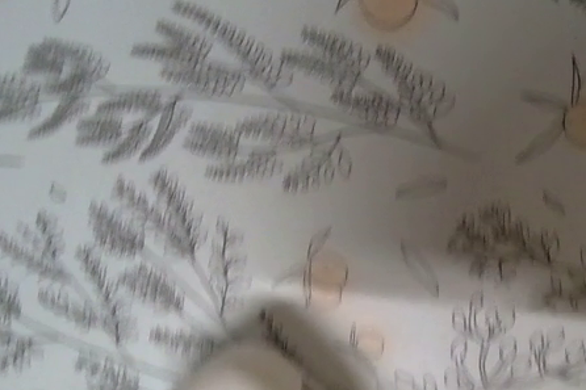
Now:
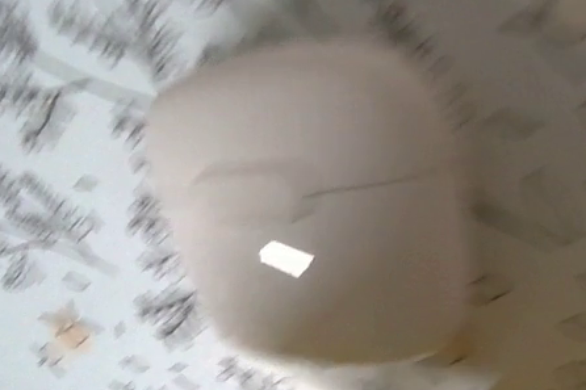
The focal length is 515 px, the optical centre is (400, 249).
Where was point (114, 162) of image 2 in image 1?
[72, 386]
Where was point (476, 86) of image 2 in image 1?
[320, 371]
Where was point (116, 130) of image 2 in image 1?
[77, 367]
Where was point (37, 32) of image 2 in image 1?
[24, 303]
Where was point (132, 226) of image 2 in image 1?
out of view
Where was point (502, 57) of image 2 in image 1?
[333, 360]
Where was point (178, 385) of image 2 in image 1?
out of view
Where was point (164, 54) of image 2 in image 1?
[124, 330]
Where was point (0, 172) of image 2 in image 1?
out of view
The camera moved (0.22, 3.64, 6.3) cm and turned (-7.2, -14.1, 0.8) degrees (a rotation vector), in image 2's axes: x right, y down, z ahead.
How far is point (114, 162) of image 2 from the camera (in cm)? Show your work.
Same point in image 1: (72, 386)
Lens distortion: small
Without the rotation = (72, 386) rotated by (7.2, 14.1, -0.8) degrees = (235, 310)
Parallax in y = 310 - 162 = 148 px
Pixels from centre = 310 - 249 = 61 px
Depth = (focal length * move down - pixels from centre * move ahead) / parallax = (515 * 3.64 - 61 * 6.3) / 148 = (1874.6 - 384.3) / 148 = 1490.3 / 148 = 10.1 cm
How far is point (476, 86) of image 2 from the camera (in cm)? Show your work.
Same point in image 1: (320, 371)
Lens distortion: small
Without the rotation = (320, 371) rotated by (7.2, 14.1, -0.8) degrees = (449, 304)
Parallax in y = 304 - 86 = 218 px
Pixels from centre = 304 - 249 = 55 px
Depth = (focal length * move down - pixels from centre * move ahead) / parallax = (515 * 3.64 - 55 * 6.3) / 218 = (1874.6 - 346.5) / 218 = 1528.1 / 218 = 7.0 cm
